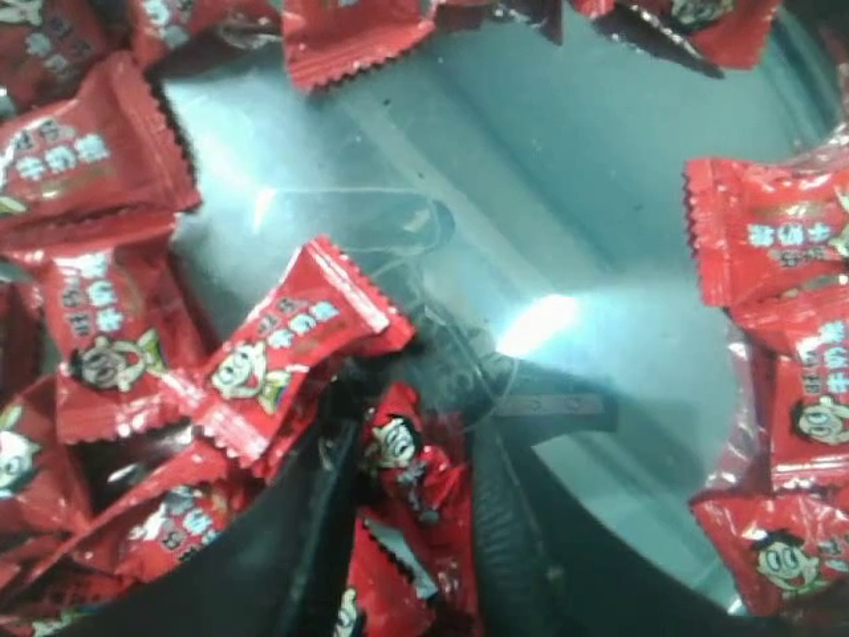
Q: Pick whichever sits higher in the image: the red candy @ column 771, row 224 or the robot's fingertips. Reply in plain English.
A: In the image, the red candy @ column 771, row 224 appears higher than the robot's fingertips.
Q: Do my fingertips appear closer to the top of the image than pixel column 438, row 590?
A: Yes.
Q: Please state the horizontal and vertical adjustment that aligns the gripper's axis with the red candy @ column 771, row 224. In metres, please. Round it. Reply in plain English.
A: In gripper coordinates, pointing the fingers straight at the red candy @ column 771, row 224 calls for a shift of 0.07 meters right and 0.04 meters up.
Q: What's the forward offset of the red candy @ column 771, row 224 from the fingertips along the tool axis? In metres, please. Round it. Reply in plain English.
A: Projected onto the approach axis, the distance from the fingertips to the red candy @ column 771, row 224 comes to 0.02 meters.
